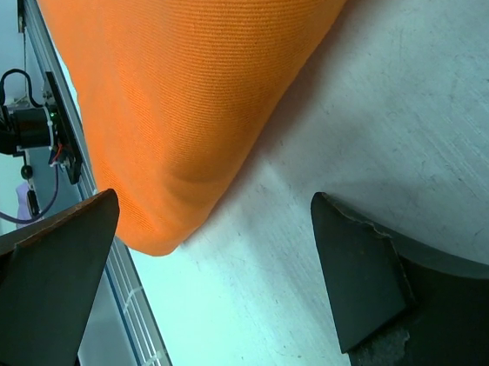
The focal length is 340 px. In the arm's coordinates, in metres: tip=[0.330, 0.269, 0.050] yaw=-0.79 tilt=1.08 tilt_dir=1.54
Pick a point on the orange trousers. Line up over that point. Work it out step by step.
Orange trousers: at (186, 63)
Going straight down, the gripper lands at: (271, 187)
Offset right in the picture ≈ 0.007 m, ignoring height (the point only appears left of the landing spot because of the viewpoint)
Offset up in the picture ≈ 0.057 m
Picture right, in the arm's axes = (cos(yaw), sin(yaw)) = (cos(-0.79), sin(-0.79)) = (0.704, -0.710)
Picture up, in the arm's axes = (-sin(yaw), cos(yaw)) = (0.710, 0.704)
Move = offset right · picture right + offset up · picture up = 0.007 · (0.704, -0.710) + 0.057 · (0.710, 0.704) = (0.045, 0.035) m
Goal = tip + move = (0.330, 0.269) + (0.045, 0.035) = (0.375, 0.304) m
Distance to move = √(0.045² + 0.035²) = 0.057 m
Lined up already (within 0.02 m)? 0.057 ≥ 0.02, so no
